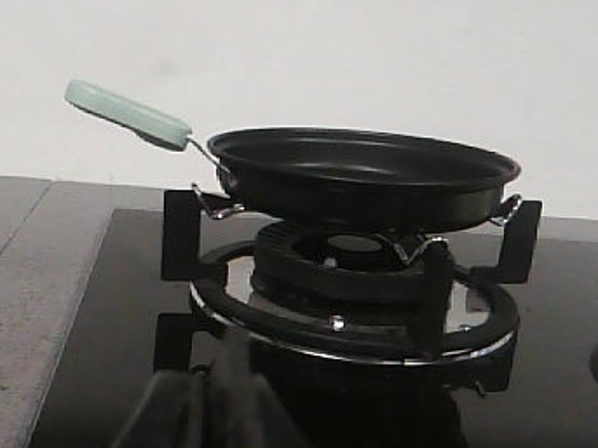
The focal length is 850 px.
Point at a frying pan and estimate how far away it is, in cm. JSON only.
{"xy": [311, 176], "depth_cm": 38.6}
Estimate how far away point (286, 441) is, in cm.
10.0
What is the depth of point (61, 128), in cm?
72.0
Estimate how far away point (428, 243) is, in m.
0.41
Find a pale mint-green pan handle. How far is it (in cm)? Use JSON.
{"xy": [152, 124], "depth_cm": 40.6}
